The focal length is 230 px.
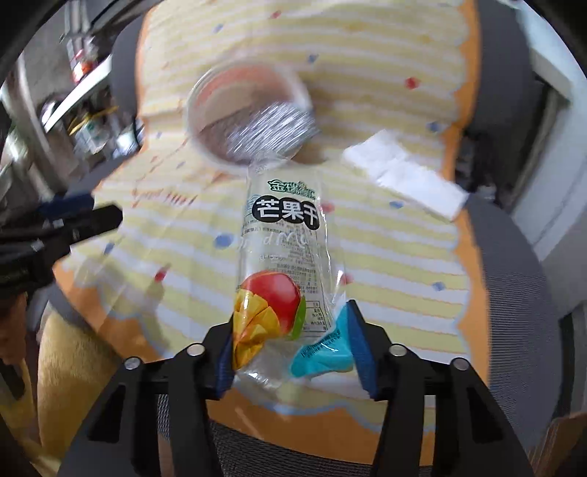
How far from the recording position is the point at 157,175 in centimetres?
27.6

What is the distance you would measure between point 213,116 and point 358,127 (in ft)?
0.62

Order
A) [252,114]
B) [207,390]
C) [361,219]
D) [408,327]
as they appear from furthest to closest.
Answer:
[252,114] > [361,219] > [408,327] > [207,390]

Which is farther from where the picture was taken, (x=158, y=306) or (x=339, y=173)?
(x=339, y=173)

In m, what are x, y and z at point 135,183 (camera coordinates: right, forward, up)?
(-0.248, 0.275, 0.103)

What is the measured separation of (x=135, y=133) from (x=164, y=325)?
527 millimetres

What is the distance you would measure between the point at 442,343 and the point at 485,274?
8.8cm

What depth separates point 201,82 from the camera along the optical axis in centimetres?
17.7

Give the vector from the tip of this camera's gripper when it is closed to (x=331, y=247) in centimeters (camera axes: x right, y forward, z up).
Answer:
(2.8, 5.3, 3.9)

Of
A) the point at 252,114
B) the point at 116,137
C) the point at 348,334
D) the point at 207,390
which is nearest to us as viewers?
the point at 207,390

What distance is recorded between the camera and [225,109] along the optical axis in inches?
9.43

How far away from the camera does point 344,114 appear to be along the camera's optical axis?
256mm

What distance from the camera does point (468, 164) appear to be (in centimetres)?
24.4

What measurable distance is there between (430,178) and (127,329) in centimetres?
35.1

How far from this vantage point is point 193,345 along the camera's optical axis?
76 mm

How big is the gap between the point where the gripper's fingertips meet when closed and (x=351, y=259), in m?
0.07

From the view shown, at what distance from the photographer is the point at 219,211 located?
0.673ft

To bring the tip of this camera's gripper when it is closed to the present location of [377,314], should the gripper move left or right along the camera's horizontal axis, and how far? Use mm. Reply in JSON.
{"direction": "right", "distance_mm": 54}

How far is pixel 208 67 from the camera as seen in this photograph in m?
0.24

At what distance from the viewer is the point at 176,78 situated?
266 mm

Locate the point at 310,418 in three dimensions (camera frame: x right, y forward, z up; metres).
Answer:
(0.008, 0.103, -0.096)

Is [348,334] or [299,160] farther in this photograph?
[299,160]

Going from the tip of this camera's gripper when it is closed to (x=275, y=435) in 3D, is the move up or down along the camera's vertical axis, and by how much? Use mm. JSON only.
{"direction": "down", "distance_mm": 69}

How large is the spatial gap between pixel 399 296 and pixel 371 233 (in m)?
0.06

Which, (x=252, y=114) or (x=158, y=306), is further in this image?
(x=252, y=114)

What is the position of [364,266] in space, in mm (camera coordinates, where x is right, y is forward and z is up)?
(53, 169, -12)

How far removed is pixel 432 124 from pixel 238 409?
35.7cm
